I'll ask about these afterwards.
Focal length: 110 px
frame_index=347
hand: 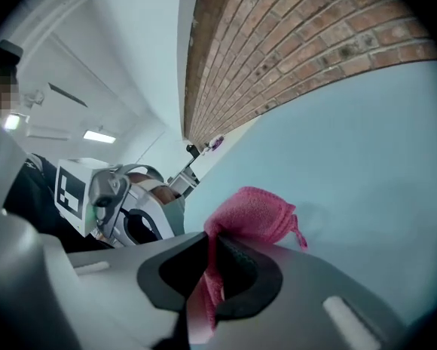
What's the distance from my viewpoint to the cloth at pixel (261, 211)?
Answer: 0.3ft.
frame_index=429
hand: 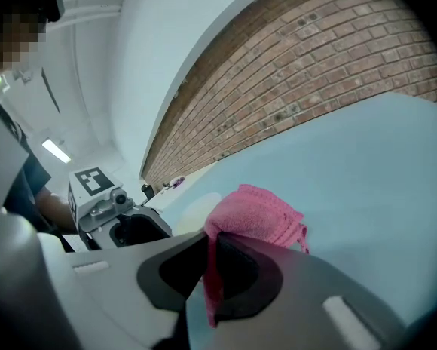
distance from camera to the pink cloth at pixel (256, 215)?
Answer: 0.3ft.
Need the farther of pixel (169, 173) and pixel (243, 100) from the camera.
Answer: Pixel (169, 173).
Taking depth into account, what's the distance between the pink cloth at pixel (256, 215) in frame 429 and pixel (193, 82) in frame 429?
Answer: ~3.1ft
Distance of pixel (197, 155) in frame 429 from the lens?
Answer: Depth: 3.7ft.
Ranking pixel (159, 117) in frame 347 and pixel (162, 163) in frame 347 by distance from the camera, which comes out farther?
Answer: Pixel (162, 163) in frame 347 sits farther back.
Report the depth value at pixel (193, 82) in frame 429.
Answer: 2.2ft or so.
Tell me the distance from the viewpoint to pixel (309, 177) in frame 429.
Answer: 0.6ft or so.
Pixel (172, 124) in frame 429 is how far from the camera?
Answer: About 3.5ft from the camera.
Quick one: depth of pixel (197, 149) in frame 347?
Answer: 10.1ft from the camera.
